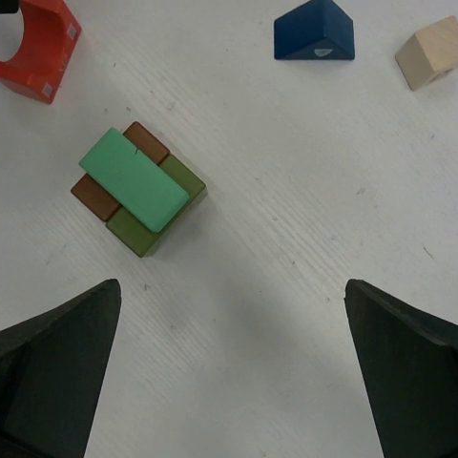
- Determine the axial distance between the fingertips and the brown block near (x=92, y=196).
- 8.0 cm.
- Lateral offset, tool tip to the brown block near (x=92, y=196)?
- 8.7 cm to the left.
- Left or right of the gripper: the olive block near (x=136, y=238)?
- Left.
- What's the approach distance from the fingertips to the olive block near (x=136, y=238)?
- 6.0 cm.
